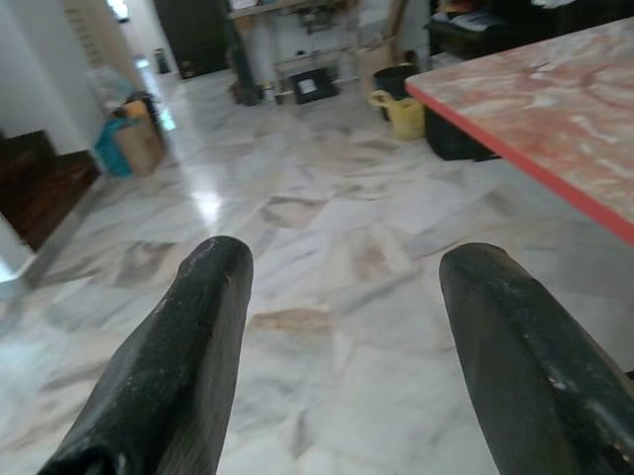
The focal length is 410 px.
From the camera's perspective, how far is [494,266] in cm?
8.7

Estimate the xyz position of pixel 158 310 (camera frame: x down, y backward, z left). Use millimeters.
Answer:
(13, -70, 29)

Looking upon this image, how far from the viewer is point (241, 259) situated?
3.85 inches

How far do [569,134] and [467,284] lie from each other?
382 millimetres

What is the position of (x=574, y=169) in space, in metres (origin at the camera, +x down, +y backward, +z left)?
(-0.056, -0.341, -0.214)

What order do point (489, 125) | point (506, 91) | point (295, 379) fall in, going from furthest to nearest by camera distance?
point (295, 379), point (506, 91), point (489, 125)

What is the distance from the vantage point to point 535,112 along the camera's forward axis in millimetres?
446

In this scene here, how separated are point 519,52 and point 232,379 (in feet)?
2.368

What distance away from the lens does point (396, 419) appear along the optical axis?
0.921 m

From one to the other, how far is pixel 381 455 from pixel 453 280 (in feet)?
2.948

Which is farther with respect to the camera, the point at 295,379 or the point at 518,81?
the point at 295,379

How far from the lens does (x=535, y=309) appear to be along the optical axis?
0.071 meters

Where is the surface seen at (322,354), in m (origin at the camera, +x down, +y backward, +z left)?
(0.331, -1.115, -0.002)

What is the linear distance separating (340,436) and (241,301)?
3.056 ft

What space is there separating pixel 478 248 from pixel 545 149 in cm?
33.6

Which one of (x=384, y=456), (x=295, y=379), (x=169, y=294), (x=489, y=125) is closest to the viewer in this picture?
(x=169, y=294)

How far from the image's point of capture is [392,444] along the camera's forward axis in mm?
876

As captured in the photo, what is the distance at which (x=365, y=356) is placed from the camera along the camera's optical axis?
108.2 centimetres

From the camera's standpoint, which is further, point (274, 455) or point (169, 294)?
point (274, 455)

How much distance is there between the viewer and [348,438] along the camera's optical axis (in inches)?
35.68

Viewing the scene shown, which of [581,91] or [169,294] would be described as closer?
[169,294]

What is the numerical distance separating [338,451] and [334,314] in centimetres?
41.9

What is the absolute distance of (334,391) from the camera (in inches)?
39.87
